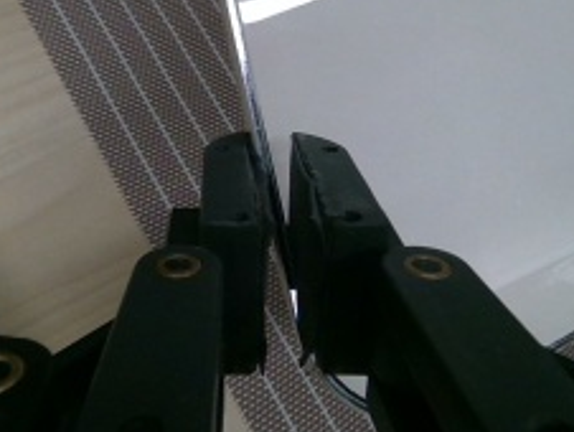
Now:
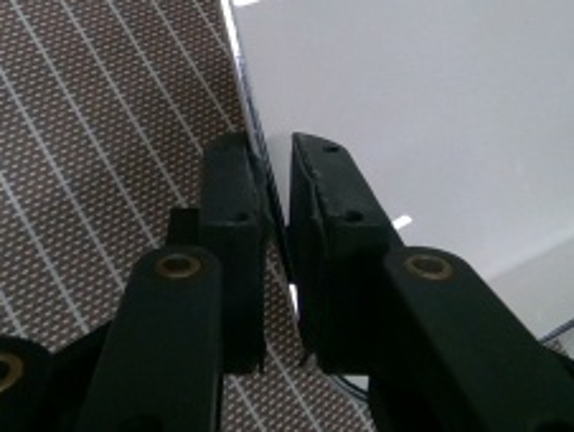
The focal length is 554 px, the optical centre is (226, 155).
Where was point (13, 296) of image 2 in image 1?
[159, 176]
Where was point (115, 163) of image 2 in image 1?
[219, 101]
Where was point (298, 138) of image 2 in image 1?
on the gripper
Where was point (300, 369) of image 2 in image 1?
hidden
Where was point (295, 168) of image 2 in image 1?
on the gripper
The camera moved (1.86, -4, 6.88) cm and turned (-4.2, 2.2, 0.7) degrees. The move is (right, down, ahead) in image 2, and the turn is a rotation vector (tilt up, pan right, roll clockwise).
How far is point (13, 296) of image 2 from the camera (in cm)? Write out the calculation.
Match in image 1: (159, 176)
Lens distortion: small
Without the rotation = (159, 176) rotated by (4.2, -2.2, -0.7) degrees = (137, 136)
Parallax in y = 136 − 296 = -160 px
Pixels from centre = 136 − 155 = -19 px
Depth = (focal length × move down − pixels from centre × move ahead) ÷ parallax = (554 × (-4) − (-19) × 6.88) ÷ (-160) = (-2216 − (-130.72)) ÷ (-160) = -2085.28 ÷ (-160) = 13.0 cm
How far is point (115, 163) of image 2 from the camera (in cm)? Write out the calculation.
Match in image 1: (219, 101)
Lens distortion: small
Without the rotation = (219, 101) rotated by (4.2, -2.2, -0.7) degrees = (197, 60)
Parallax in y = 60 − 163 = -103 px
Pixels from centre = 60 − 155 = -95 px
Depth = (focal length × move down − pixels from centre × move ahead) ÷ parallax = (554 × (-4) − (-95) × 6.88) ÷ (-103) = (-2216 − (-653.6)) ÷ (-103) = -1562.4 ÷ (-103) = 15.2 cm
